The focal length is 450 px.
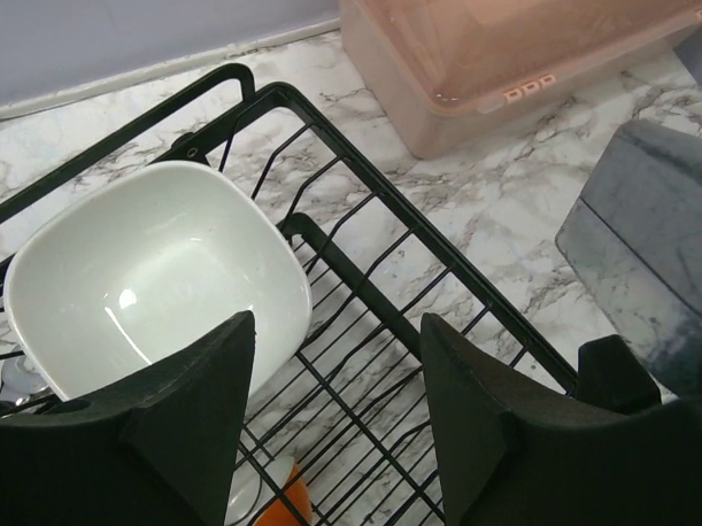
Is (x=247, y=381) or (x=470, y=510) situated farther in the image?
(x=247, y=381)

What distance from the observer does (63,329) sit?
175 millimetres

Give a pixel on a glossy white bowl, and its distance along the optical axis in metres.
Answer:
(160, 278), 0.208 metres

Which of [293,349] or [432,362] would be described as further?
[293,349]

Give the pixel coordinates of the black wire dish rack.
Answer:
(383,188)

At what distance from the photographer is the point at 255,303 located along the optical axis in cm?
20.6

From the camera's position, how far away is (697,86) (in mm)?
566

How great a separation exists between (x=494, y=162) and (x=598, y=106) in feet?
0.541

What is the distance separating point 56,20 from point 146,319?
38.8cm

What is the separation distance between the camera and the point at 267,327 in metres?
0.199

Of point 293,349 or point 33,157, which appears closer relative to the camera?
point 293,349

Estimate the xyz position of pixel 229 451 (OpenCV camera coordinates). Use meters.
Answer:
(-0.032, 0.049, 0.117)

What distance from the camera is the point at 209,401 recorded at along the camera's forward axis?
0.335 feet

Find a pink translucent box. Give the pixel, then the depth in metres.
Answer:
[503,54], 0.351 metres

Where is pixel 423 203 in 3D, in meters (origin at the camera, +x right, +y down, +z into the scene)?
(0.077, -0.063, 0.481)

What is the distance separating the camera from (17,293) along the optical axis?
16.6cm

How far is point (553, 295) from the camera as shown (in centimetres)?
46.1

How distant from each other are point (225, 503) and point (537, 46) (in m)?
0.390

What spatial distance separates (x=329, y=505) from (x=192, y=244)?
0.283 m

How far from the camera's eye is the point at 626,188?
0.066 metres
